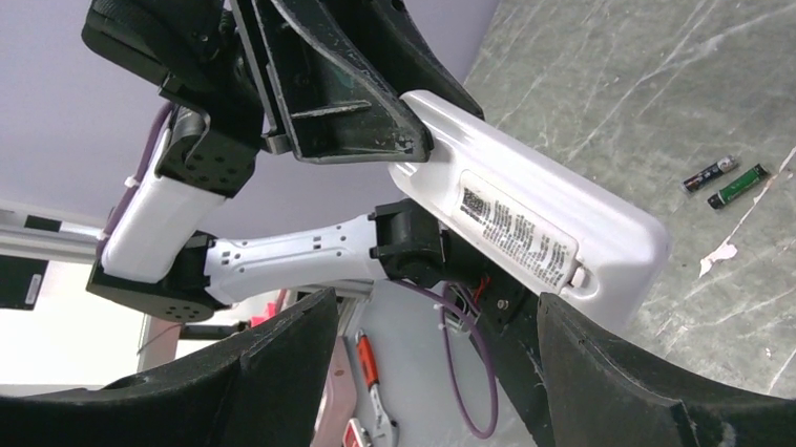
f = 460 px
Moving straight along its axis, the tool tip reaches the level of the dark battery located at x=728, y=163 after 18.2 cm.
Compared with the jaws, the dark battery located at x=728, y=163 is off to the right.
